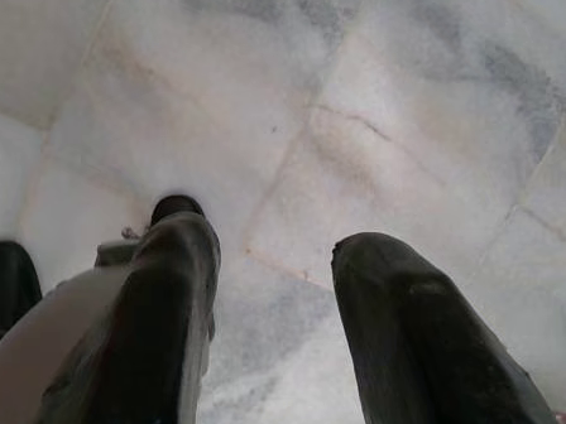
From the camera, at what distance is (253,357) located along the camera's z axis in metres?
0.650

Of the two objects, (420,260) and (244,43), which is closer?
(420,260)

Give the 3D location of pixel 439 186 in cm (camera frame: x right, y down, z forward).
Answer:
(19.3, -3.2, 65.3)

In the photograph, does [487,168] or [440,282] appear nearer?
[440,282]

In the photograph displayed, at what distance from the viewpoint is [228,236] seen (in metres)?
0.632

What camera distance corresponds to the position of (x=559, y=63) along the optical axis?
654 mm

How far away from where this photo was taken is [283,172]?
24.85 inches

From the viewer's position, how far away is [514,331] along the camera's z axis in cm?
68.2

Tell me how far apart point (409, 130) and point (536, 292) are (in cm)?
26.8

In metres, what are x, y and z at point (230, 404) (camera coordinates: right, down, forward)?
(-0.070, 0.252, 0.654)

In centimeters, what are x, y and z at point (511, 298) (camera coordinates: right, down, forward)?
(29.2, 11.2, 67.7)

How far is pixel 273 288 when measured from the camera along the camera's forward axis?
0.643 metres

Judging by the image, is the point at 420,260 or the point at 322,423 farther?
the point at 322,423

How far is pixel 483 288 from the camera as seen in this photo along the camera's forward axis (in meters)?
0.672

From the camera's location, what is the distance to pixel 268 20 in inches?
24.11

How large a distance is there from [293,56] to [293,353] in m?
0.373

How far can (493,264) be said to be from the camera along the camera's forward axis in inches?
26.37

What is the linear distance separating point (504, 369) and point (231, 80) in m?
0.587

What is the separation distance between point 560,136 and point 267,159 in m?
0.368

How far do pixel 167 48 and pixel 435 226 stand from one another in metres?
0.398

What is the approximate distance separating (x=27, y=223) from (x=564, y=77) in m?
0.690
